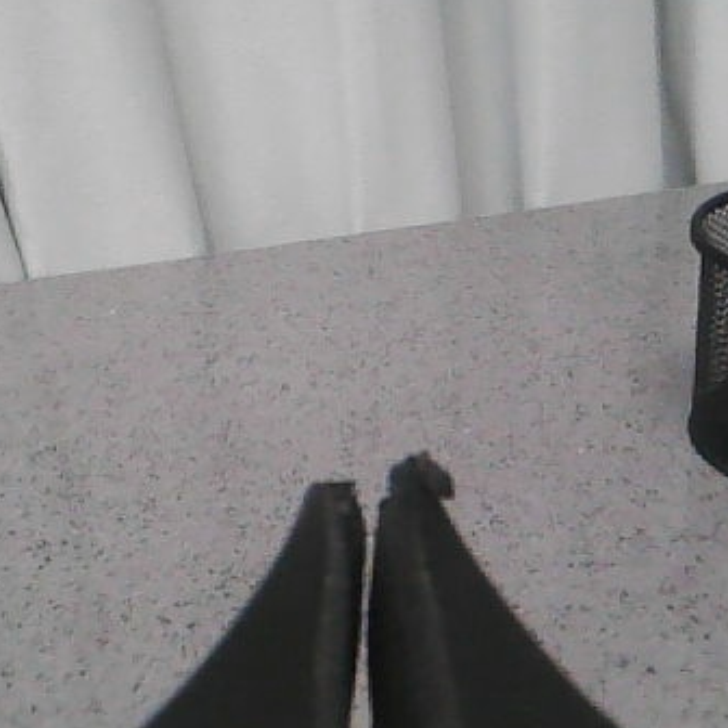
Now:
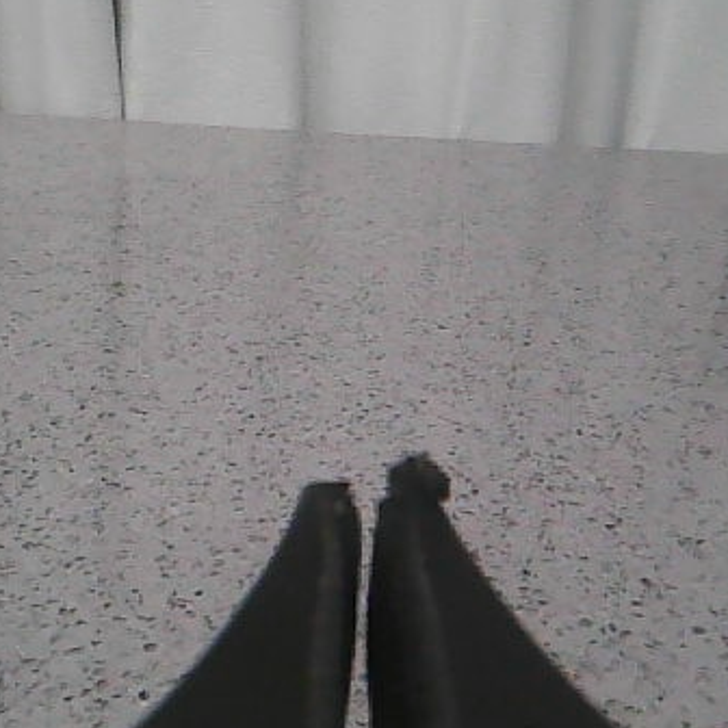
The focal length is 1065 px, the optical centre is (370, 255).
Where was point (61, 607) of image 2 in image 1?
out of view
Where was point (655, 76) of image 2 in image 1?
[542, 137]
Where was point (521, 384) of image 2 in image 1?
hidden
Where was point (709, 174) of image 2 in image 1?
[608, 232]
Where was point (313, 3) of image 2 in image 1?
[193, 124]
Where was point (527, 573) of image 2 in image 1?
out of view
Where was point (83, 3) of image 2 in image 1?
out of view
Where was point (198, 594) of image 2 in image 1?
out of view
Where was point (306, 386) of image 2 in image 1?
hidden
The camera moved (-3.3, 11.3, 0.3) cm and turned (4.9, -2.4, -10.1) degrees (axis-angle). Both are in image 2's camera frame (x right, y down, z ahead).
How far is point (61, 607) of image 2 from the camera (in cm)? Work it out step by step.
Same point in image 1: out of view, so can't triangulate
Estimated depth ≈ 24.2 cm
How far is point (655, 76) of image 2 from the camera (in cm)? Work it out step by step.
Same point in image 1: (542, 137)
Lens distortion: small
Without the rotation = (542, 137) rotated by (-4.9, 2.4, 10.1) degrees = (597, 263)
Shift in y = 263 − 76 = 187 px
Pixels from centre = 263 − 255 = 8 px
Depth = (focal length × move down − pixels from centre × move ahead) ÷ shift = (1065 × 11.3 − 8 × 0.3) ÷ 187 = (12034.5 − 2.4) ÷ 187 = 12032.1 ÷ 187 = 64.3 cm
